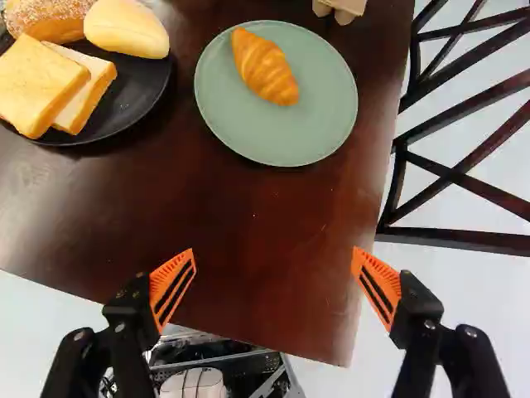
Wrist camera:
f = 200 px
### The croissant — depth? No need to be exact.
About 28 cm

### How wide is the croissant where the fingers would close on it? No need to be exact.
About 7 cm

### Could you figure out which of the black plate and the chair is farther away?
The chair

### Compute the depth of the table in camera coordinates. No need to be exact.
About 28 cm

### Before I go further, how long is the croissant? No need to be exact.
About 12 cm

